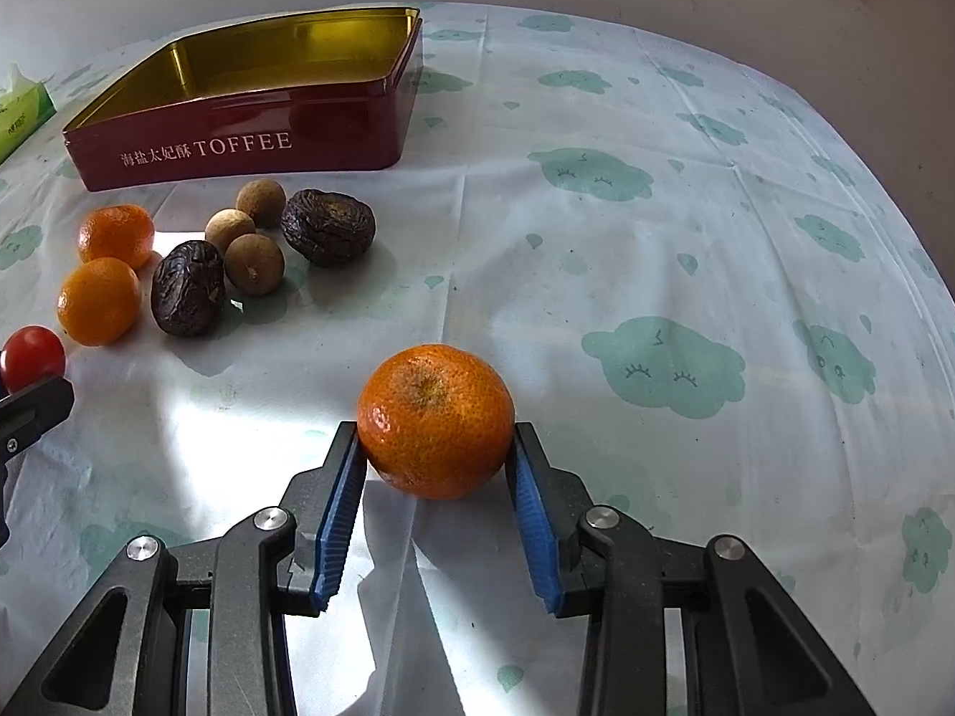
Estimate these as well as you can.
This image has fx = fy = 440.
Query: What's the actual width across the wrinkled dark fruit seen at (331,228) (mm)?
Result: 39 millimeters
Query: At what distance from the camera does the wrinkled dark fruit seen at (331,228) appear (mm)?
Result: 161 millimeters
